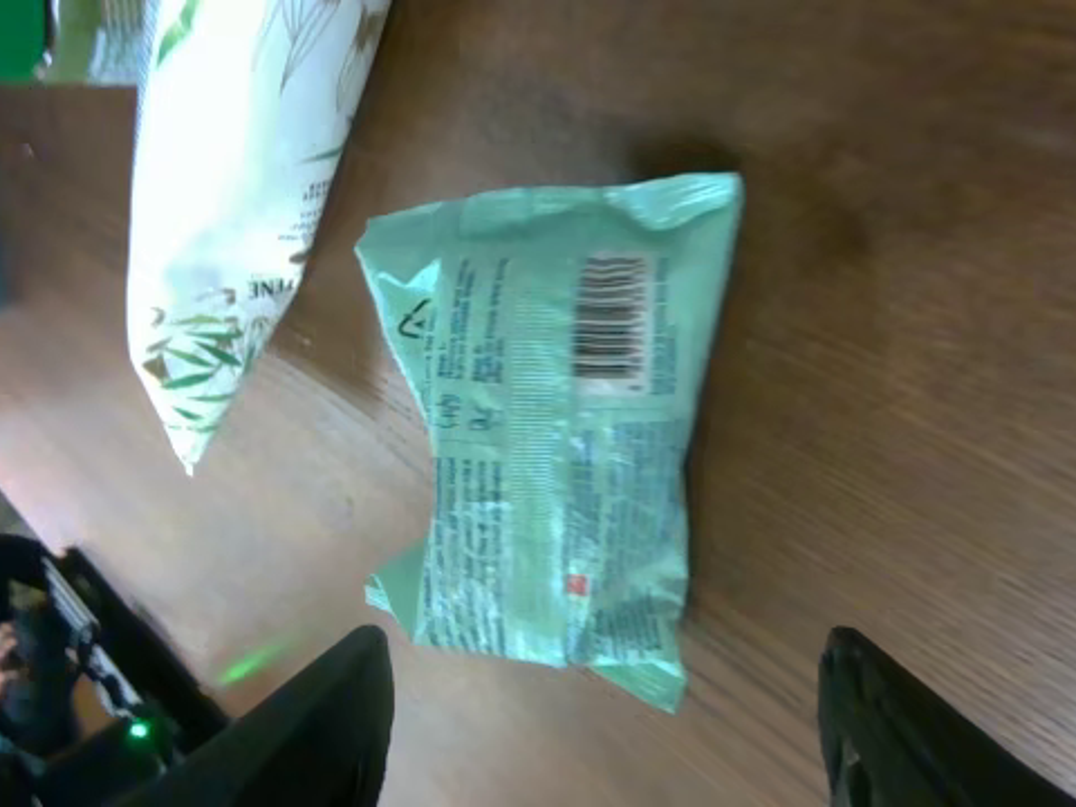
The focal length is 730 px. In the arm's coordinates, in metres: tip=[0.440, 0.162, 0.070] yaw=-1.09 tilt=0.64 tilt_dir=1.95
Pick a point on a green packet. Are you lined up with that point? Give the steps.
Green packet: pixel (545, 288)
Spot straight below the gripper: (816, 464)
Gap right in the image: about -0.043 m
Gap up in the image: about 0.037 m
Image right, in the arm's axes = (cos(yaw), sin(yaw)) = (cos(-1.09), sin(-1.09)) = (0.462, -0.887)
Image up, in the arm's axes = (-sin(yaw), cos(yaw)) = (0.887, 0.462)
Move = gap right * image right + gap up * image up = -0.043 * (0.462, -0.887) + 0.037 * (0.887, 0.462) = (0.013, 0.055) m
Target = tip + move = (0.440, 0.162) + (0.013, 0.055) = (0.453, 0.217) m
Length of the move = sqrt(0.013^2 + 0.055^2) = 0.057 m
Lined up (within 0.02 m)? 0.057 >= 0.02, so no
